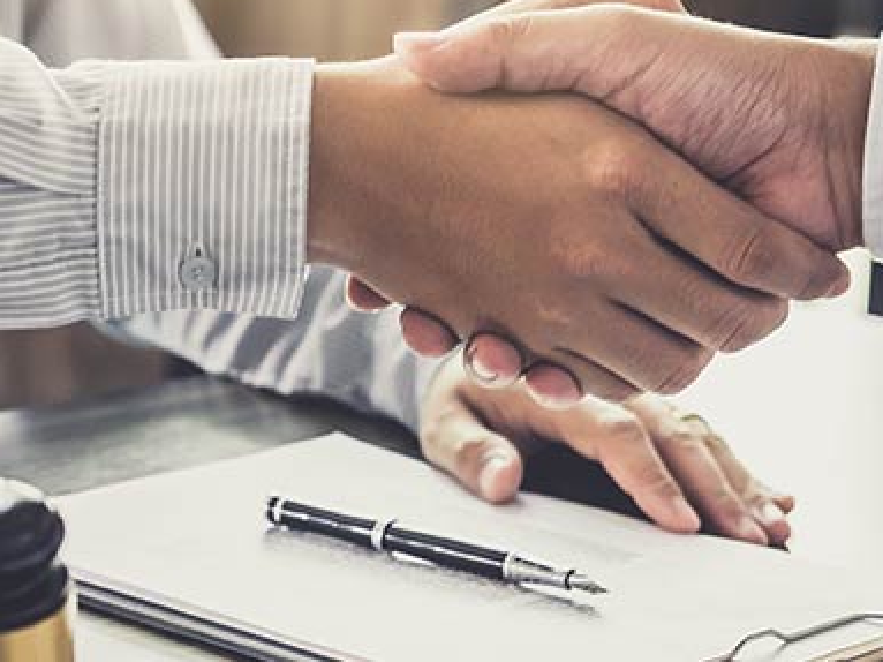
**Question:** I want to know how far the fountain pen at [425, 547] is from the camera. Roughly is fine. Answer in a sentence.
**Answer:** The camera is separated from the fountain pen at [425, 547] by 95 centimetres.

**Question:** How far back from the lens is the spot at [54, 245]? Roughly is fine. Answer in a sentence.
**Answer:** Measured from the camera, the spot at [54, 245] is 105 centimetres away.

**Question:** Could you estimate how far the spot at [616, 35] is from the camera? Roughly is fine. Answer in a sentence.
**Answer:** From the lens, the spot at [616, 35] is about 113 centimetres away.

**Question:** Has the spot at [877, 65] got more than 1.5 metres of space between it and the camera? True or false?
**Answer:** False

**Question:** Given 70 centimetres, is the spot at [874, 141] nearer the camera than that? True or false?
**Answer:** False

